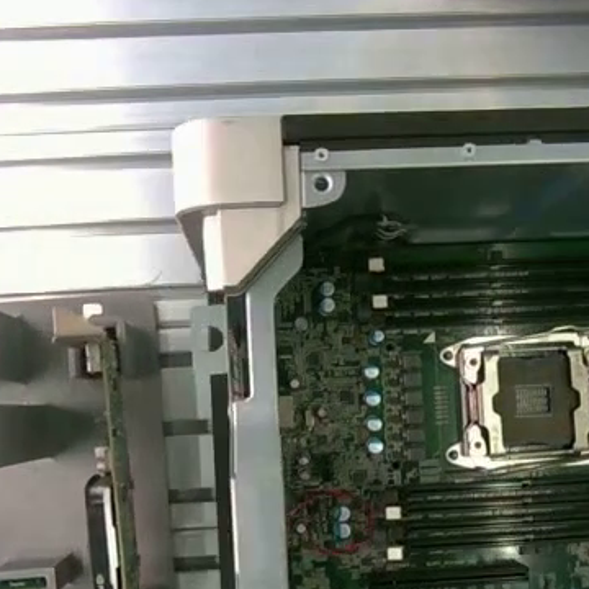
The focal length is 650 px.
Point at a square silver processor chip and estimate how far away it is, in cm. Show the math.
Location: (532, 388)
Opposite edges: (527, 336), (535, 464)
Apparent size = √((535 - 527)² + (464 - 336)²) = 128 px
Actual size ≈ 7.2 cm
Depth = focal length × actual size / apparent size = 650 × 7.2 / 128 = 36.6 cm
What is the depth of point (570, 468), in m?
0.365
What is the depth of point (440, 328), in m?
0.366
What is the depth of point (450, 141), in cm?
21.7
